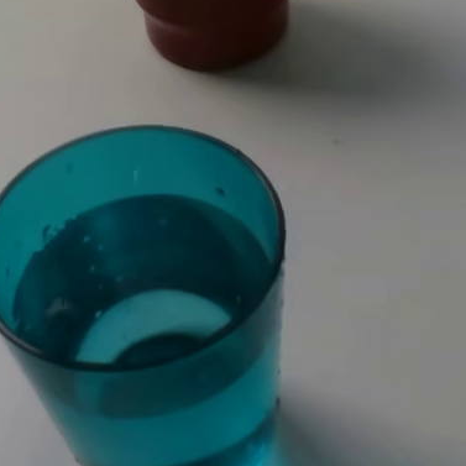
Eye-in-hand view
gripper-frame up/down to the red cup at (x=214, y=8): 4.5 centimeters up.
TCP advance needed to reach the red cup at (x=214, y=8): 23.9 centimeters.
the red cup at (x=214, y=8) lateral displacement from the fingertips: 1.7 centimeters to the right.
